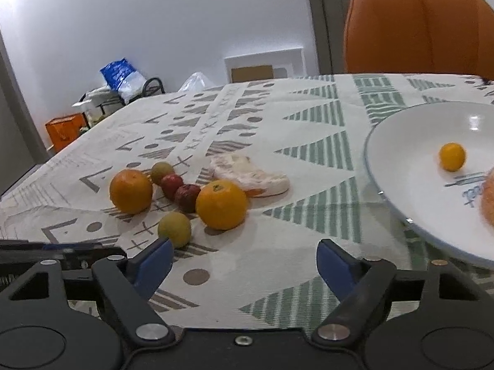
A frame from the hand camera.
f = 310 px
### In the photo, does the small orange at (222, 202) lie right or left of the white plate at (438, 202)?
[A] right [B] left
[B]

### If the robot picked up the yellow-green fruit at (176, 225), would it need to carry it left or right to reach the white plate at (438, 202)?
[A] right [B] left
[A]

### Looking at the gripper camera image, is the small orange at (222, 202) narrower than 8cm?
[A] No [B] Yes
[B]

